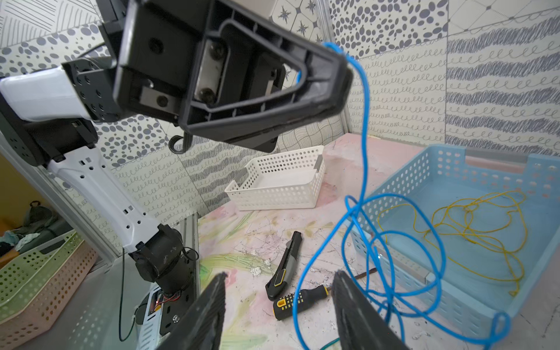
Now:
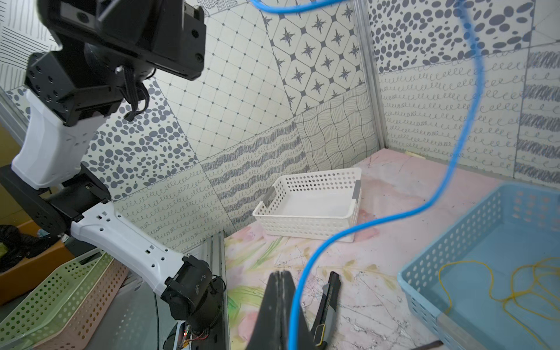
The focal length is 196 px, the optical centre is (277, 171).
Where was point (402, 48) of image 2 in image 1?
[357, 39]
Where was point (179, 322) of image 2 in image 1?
[151, 292]
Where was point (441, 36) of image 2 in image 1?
[386, 27]
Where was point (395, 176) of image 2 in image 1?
[354, 154]
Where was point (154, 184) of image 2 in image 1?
[123, 165]
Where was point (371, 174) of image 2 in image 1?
[334, 154]
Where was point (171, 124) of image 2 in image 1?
hidden
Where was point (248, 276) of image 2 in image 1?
[220, 246]
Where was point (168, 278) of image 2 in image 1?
[140, 243]
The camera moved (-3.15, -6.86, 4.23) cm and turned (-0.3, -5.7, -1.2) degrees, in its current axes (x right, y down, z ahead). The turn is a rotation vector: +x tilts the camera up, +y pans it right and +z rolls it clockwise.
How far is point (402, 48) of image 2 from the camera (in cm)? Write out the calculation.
In image 1: (357, 39)
Lens distortion: small, but non-square pixels can throw off triangulation
Estimated depth ≈ 59.3 cm
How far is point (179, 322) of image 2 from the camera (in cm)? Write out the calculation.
In image 1: (151, 292)
Lens distortion: small, but non-square pixels can throw off triangulation
Estimated depth ≈ 46.2 cm
